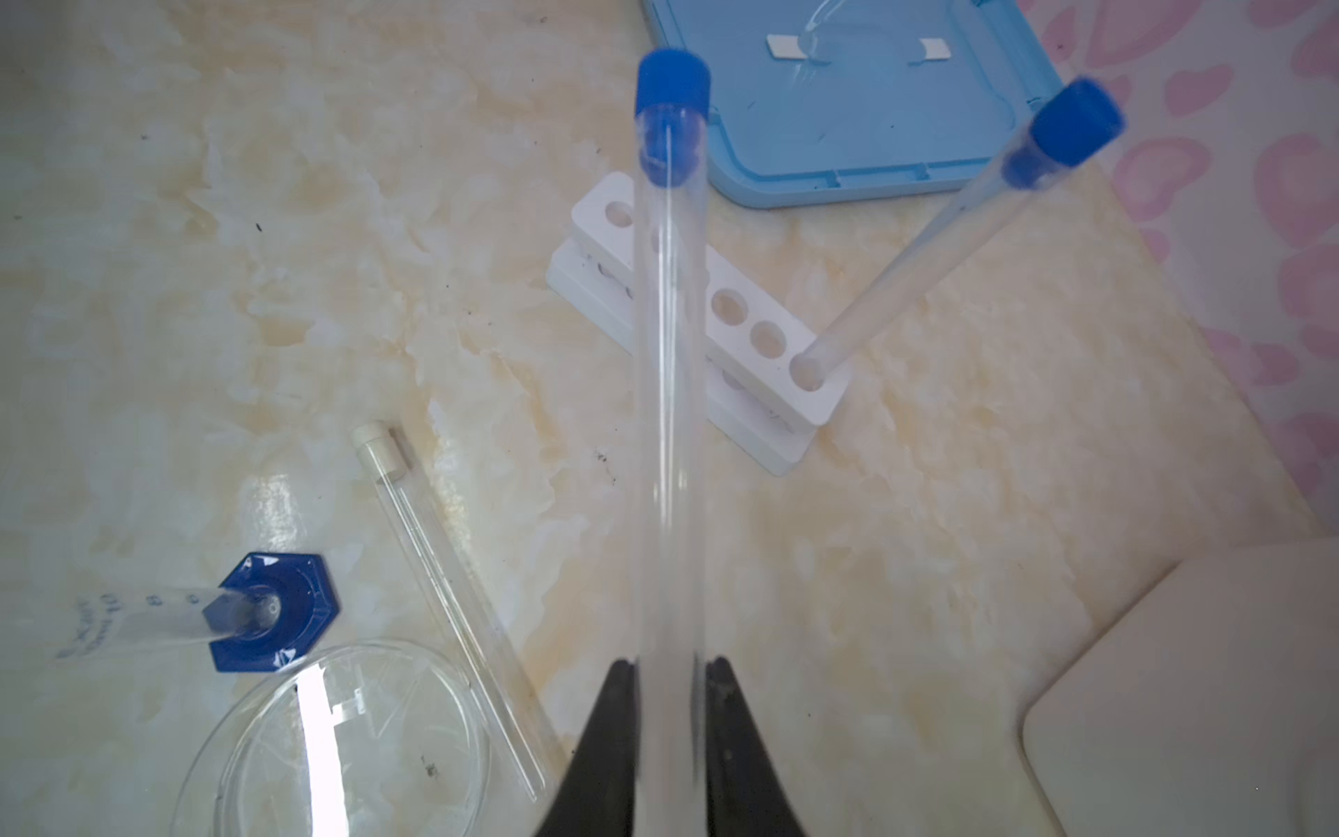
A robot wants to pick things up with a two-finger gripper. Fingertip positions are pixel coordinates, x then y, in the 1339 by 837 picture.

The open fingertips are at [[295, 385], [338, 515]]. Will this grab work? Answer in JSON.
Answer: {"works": false, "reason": "misses"}

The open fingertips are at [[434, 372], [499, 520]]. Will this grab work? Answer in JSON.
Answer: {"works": false, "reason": "misses"}

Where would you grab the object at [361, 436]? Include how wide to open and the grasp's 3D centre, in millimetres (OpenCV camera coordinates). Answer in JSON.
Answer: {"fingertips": [[352, 382], [413, 536]], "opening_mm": 70, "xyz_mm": [-121, 15, 200]}

